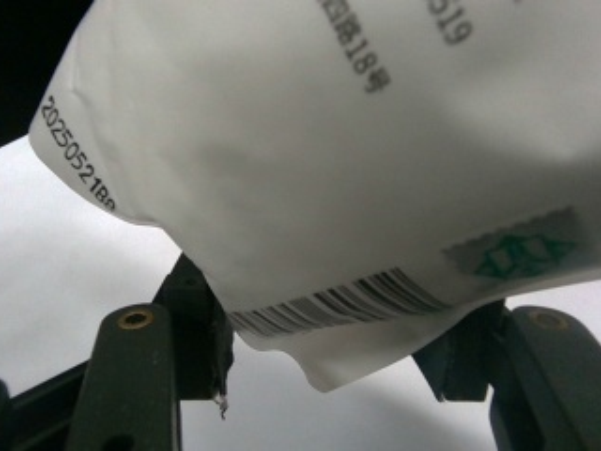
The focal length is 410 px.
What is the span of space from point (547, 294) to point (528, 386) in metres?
0.122

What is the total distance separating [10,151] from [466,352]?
1.218ft

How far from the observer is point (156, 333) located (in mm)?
67

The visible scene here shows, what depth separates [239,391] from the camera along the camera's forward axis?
14.8 cm

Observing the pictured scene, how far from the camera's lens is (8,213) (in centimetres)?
25.4

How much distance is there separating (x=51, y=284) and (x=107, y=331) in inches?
6.52

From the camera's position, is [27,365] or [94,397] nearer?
[94,397]

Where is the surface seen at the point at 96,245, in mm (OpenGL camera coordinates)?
(-113, -11, -220)

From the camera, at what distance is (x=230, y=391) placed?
149mm

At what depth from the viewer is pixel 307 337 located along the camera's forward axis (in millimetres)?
79

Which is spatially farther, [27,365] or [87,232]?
[87,232]

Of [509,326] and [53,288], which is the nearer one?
[509,326]

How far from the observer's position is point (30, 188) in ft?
0.899

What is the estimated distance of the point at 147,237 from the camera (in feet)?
0.725

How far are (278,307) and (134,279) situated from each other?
0.149m

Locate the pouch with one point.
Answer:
[391, 160]

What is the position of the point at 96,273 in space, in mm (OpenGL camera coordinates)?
(-105, -25, -204)

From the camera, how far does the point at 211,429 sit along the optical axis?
0.455 feet
